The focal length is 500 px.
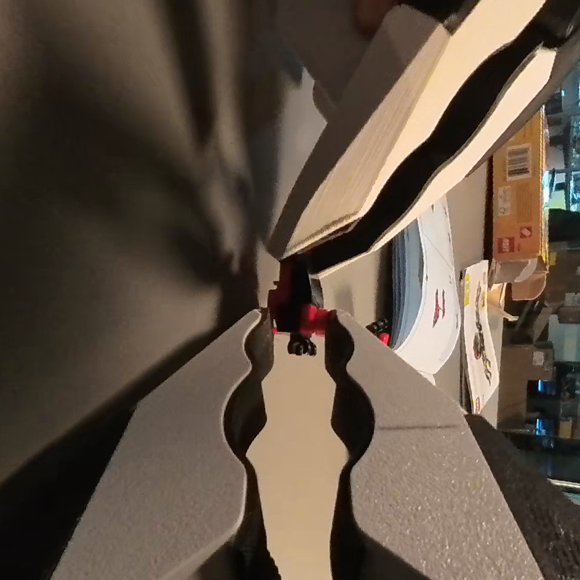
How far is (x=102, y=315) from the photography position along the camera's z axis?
0.104 m

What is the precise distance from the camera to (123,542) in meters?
0.067

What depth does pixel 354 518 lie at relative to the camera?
70 mm

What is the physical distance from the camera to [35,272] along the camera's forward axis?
92 mm

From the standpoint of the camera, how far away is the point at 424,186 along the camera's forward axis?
15.0cm

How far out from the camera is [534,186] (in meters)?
0.486

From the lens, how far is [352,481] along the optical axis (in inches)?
2.96

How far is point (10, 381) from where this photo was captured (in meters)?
0.087
